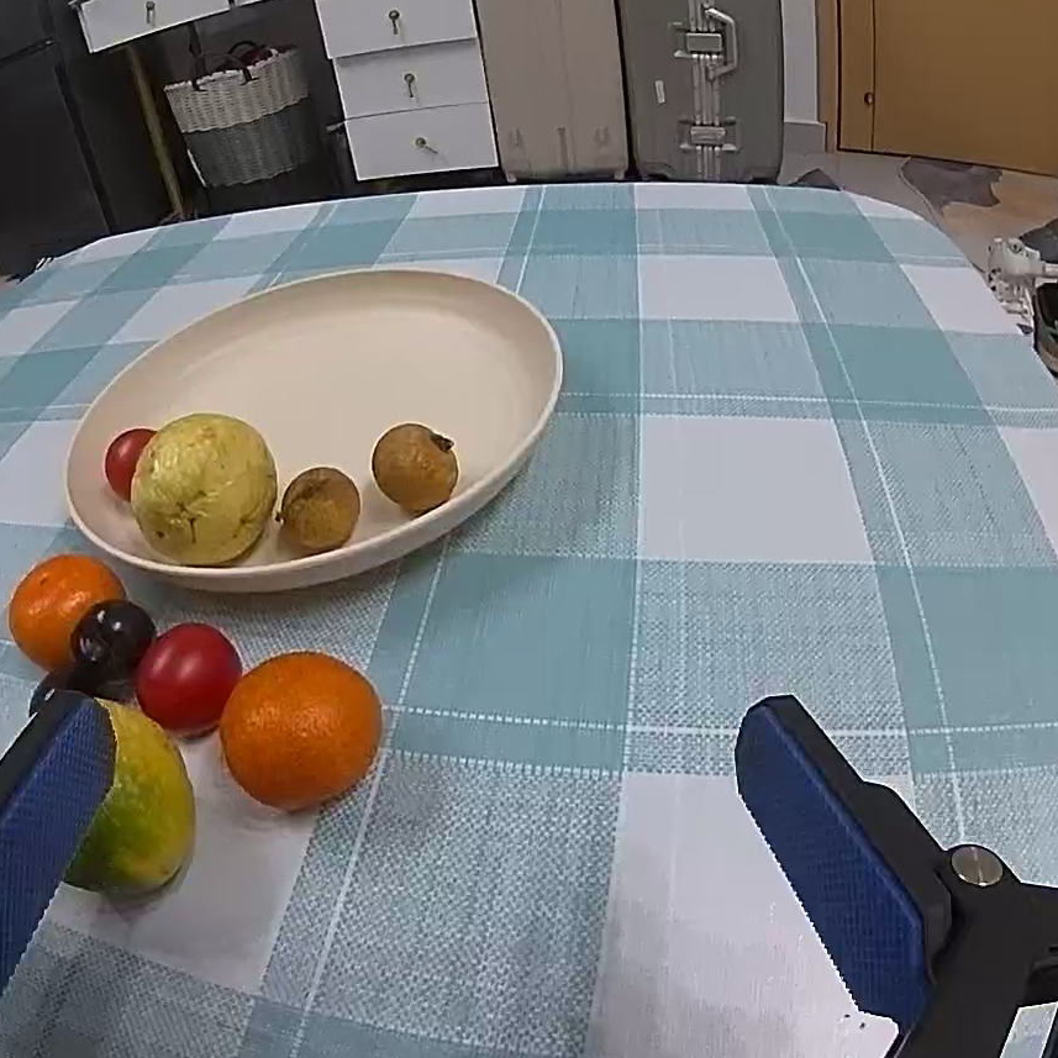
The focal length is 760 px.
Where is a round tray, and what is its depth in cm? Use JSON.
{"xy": [325, 362], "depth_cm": 36.2}
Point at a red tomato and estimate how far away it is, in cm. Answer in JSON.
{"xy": [188, 674], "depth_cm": 20.4}
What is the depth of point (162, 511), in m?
0.238
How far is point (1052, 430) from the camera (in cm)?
25.6
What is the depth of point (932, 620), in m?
0.201
